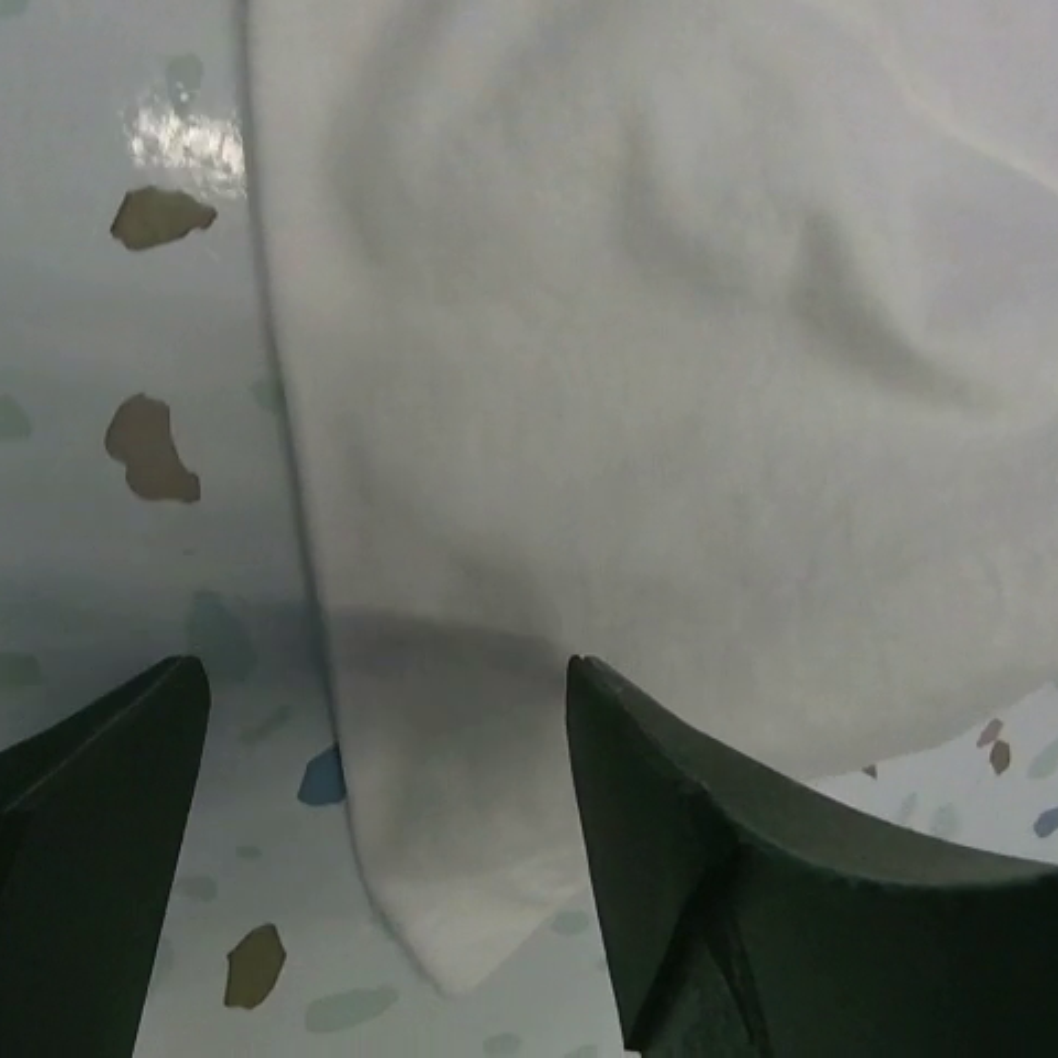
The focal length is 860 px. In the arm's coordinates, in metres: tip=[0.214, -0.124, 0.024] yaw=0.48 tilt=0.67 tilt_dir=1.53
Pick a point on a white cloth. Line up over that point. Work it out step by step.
White cloth: at (699, 314)
Going straight down, the gripper lands at: (354, 648)
Gap right in the image ≈ 0.071 m
Gap up in the image ≈ 0.061 m
Image right, in the arm's axes = (cos(yaw), sin(yaw)) = (cos(0.48), sin(0.48)) = (0.887, 0.462)
Image up, in the arm's axes = (-sin(yaw), cos(yaw)) = (-0.462, 0.887)
Move = gap right × image right + gap up × image up = 0.071 × (0.887, 0.462) + 0.061 × (-0.462, 0.887) = (0.035, 0.087) m
New position = tip + move = (0.214, -0.124) + (0.035, 0.087) = (0.249, -0.037) m
Distance to move = √(0.035² + 0.087²) = 0.094 m
Lined up before moving (within 0.02 m)? 0.094 ≥ 0.02, so no
